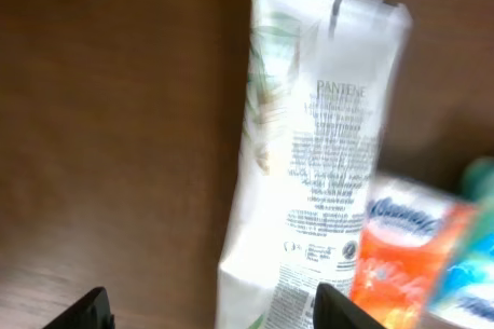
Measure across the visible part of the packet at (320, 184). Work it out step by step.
Physical span ≈ 5.4 cm
Opposite edges: (239, 175), (367, 190)
Apparent span = √((367 - 239)² + (190 - 175)²) = 129 px
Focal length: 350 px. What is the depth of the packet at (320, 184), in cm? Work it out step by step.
Depth = focal length × physical span / apparent span = 350 × 5.4 / 129 = 14.7 cm
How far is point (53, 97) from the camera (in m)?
0.195
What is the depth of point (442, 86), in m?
0.157
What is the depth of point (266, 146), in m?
0.138
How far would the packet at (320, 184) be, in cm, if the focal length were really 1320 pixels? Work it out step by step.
Depth = focal length × physical span / apparent span = 1320 × 5.4 / 129 = 55.3 cm
